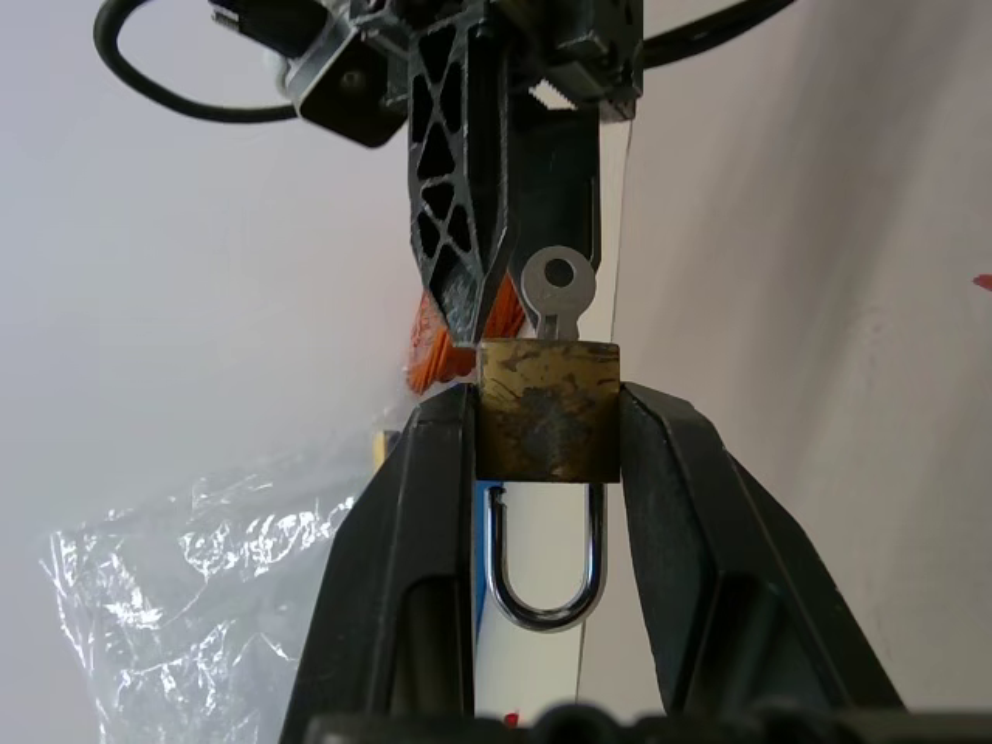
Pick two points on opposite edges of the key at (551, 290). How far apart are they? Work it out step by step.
Actual span: about 1.3 cm
Edges: (519, 282), (591, 300)
Span in the image = sqrt((591 - 519)^2 + (300 - 282)^2) = 74 px
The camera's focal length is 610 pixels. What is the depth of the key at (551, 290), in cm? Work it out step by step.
Distance = focal length * actual span / span in the image = 610 * 1.3 / 74 = 10.7 cm
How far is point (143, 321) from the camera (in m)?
0.636
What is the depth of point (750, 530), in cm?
6.4
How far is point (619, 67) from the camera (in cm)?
13.8
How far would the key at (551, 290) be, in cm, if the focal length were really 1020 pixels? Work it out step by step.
Distance = focal length * actual span / span in the image = 1020 * 1.3 / 74 = 17.9 cm
